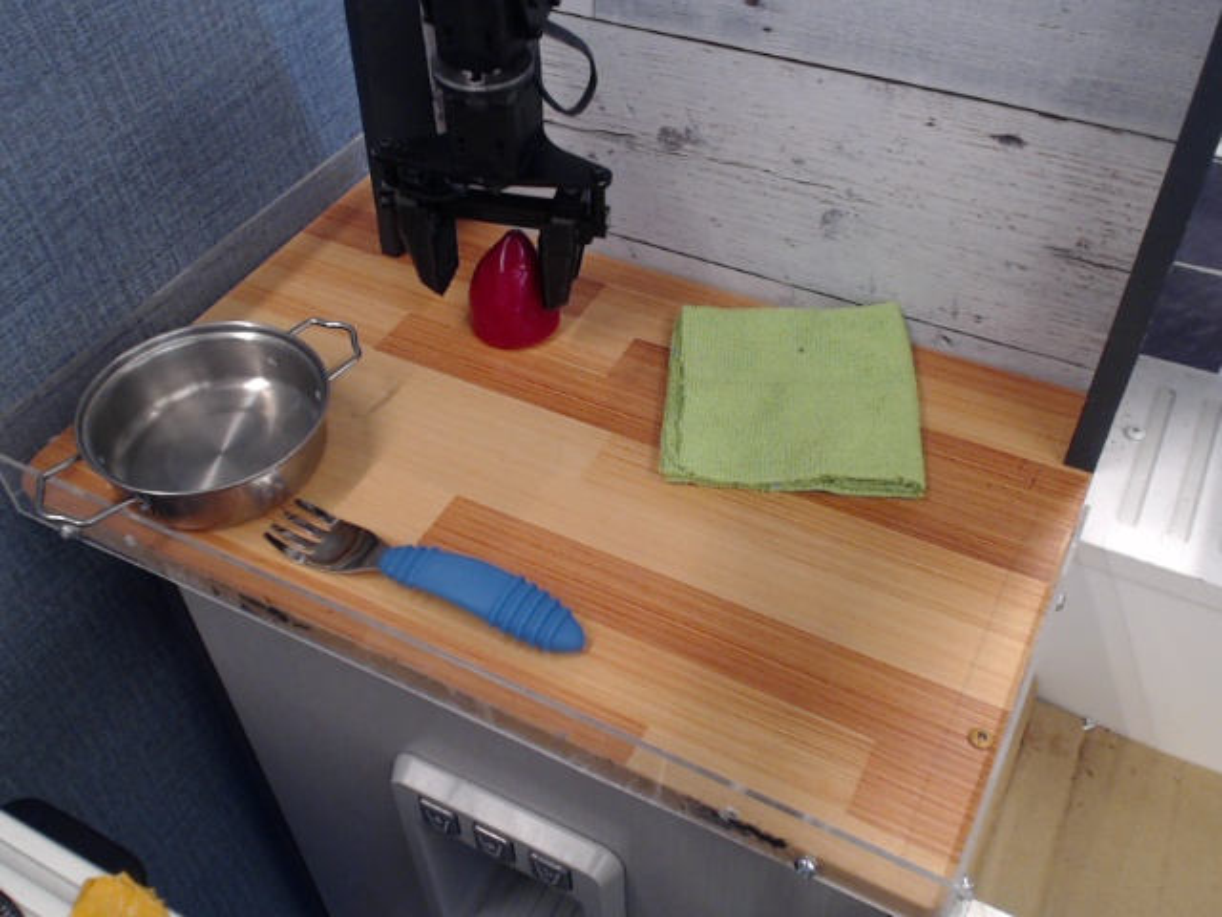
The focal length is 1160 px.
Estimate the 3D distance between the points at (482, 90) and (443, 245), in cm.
10.1
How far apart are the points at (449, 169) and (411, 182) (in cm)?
2.3
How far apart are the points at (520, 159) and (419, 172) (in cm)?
4.9
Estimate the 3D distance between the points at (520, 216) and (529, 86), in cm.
5.3
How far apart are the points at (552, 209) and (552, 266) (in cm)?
2.4
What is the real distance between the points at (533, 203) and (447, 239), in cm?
5.5
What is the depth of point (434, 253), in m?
0.512
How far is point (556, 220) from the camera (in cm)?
48.0
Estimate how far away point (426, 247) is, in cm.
50.4
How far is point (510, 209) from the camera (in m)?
0.491
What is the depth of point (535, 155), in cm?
48.4
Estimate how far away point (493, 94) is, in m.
0.438
